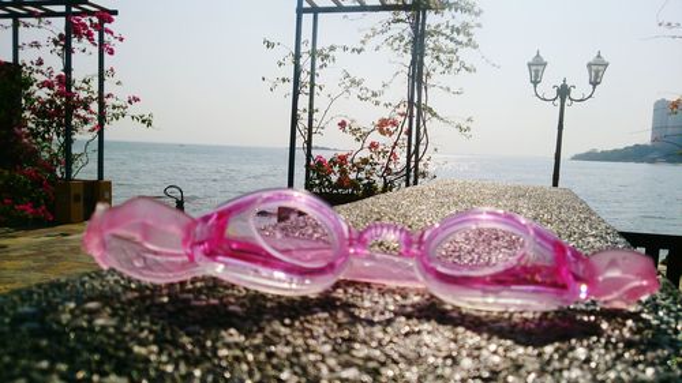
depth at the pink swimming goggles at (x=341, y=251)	25.3 cm
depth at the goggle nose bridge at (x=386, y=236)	25.9 cm
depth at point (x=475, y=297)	24.2 cm
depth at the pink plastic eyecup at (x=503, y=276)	24.8 cm
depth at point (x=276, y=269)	24.5 cm
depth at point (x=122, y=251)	24.3 cm
